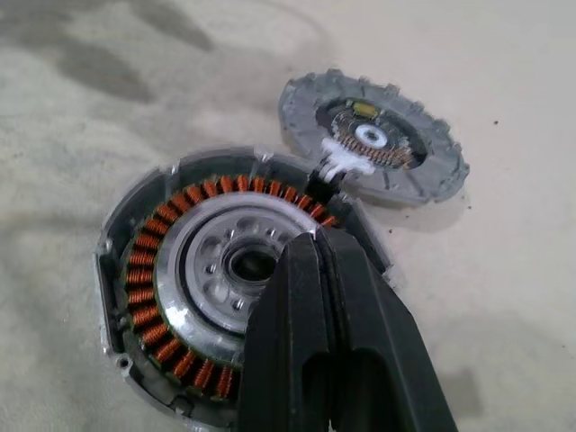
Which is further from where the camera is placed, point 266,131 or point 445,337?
point 266,131

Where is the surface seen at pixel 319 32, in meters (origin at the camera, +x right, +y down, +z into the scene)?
(0.025, -0.134, 0.255)

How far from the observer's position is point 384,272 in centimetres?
12.2

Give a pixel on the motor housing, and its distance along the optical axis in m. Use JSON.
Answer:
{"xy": [157, 271], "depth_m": 0.107}

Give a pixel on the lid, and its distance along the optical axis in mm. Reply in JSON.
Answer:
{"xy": [373, 134], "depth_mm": 172}

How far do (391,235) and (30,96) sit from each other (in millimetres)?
181

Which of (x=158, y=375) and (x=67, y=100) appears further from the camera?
(x=67, y=100)

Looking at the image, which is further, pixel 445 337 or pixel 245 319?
pixel 445 337

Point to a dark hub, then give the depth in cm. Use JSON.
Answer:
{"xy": [247, 265], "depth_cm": 11.7}

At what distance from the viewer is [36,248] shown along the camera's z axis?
0.12 meters

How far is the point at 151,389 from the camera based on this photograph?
0.322 ft

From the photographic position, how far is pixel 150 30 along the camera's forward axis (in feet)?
0.69

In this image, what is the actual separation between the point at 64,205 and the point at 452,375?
0.16m

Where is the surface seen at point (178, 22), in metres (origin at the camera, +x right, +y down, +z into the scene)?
(-0.067, -0.123, 0.222)

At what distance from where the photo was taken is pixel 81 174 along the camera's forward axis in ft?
0.48

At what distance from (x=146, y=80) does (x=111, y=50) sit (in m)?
0.03

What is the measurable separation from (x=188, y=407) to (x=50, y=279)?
66mm

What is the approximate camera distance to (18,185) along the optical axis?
13.6cm

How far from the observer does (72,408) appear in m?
0.10

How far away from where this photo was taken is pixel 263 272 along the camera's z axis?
0.12m
